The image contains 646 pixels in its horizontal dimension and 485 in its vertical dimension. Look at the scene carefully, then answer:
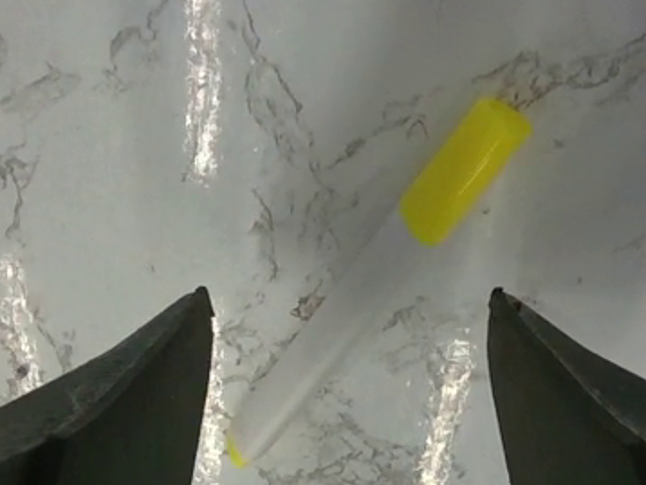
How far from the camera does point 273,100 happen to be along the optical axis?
5.73 inches

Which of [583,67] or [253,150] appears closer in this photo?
[583,67]

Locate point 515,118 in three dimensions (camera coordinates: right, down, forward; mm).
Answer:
(37, -24, 133)

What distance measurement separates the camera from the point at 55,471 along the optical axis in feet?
0.24

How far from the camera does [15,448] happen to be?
0.07 meters

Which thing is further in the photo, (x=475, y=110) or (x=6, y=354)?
(x=6, y=354)

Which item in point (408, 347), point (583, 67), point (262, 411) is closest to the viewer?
point (583, 67)

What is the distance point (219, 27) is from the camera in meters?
0.14

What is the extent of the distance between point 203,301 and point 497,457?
0.10m

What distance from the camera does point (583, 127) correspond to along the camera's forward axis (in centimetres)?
13.4

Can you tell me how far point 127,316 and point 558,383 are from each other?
4.97 inches

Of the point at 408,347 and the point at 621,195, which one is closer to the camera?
the point at 621,195

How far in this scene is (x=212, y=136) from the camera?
0.503ft

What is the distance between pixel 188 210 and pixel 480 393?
0.09m

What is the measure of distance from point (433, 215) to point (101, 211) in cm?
8.1

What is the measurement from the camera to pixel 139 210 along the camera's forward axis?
16.9cm

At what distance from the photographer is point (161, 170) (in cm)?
16.1

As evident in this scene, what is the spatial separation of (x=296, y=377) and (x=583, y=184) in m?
0.09

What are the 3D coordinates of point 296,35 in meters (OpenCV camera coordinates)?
(-0.005, -0.041, 0.137)

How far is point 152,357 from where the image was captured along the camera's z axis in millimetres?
107

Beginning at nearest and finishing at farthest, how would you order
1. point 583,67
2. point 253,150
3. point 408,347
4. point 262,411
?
point 583,67, point 253,150, point 408,347, point 262,411

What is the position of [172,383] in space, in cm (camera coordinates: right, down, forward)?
(-2.4, 2.2, 11.5)
